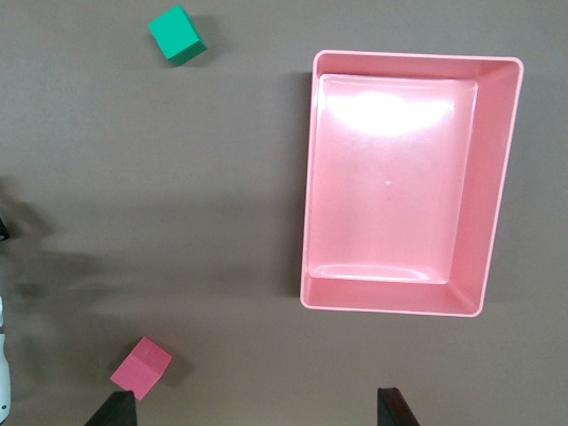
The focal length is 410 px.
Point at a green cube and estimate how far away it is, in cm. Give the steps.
Pixel: (174, 32)
Edges: (160, 46), (194, 25)
Span in pixels = sqrt((194 - 160)**2 + (46 - 25)**2) = 40 px
Real span ~ 5.2 cm
Distance = focal length * real span / span in pixels = 410 * 5.2 / 40 = 53.3 cm
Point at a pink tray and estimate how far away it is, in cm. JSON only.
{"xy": [412, 129], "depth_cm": 58.4}
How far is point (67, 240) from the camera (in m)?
0.65
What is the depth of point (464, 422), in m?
0.70
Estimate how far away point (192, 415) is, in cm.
72.3
